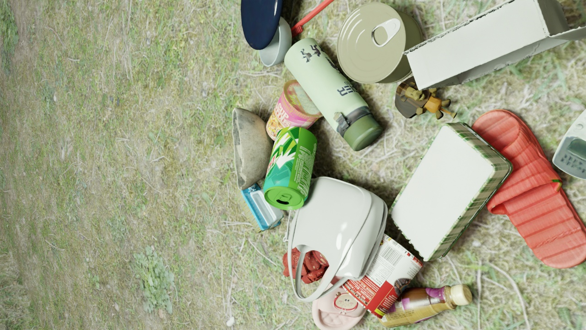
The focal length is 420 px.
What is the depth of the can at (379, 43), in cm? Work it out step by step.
Edge pixels: (337, 40), (422, 40)
Actual size parallel to the image plane ≈ 14.4 cm
Size in pixels = 422 − 337 = 85 px
Distance from the camera = focal length × actual size / size in pixels = 420 × 14.4 / 85 = 71.2 cm
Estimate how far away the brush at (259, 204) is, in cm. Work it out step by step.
Edge pixels: (253, 184), (276, 226)
Actual size parallel to the image plane ≈ 10.9 cm
Size in pixels = √((276 − 253)² + (226 − 184)²) = 48 px
Distance from the camera = focal length × actual size / size in pixels = 420 × 10.9 / 48 = 95.4 cm
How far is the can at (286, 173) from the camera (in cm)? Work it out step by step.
Edge pixels: (301, 127), (281, 209)
Actual size parallel to the image plane ≈ 15.9 cm
Size in pixels = √((301 − 281)² + (209 − 127)²) = 84 px
Distance from the camera = focal length × actual size / size in pixels = 420 × 15.9 / 84 = 79.5 cm
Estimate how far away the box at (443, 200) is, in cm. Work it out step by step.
Edge pixels: (483, 140), (406, 238)
Actual size parallel to the image plane ≈ 19.4 cm
Size in pixels = √((483 − 406)² + (238 − 140)²) = 125 px
Distance from the camera = focal length × actual size / size in pixels = 420 × 19.4 / 125 = 65.2 cm
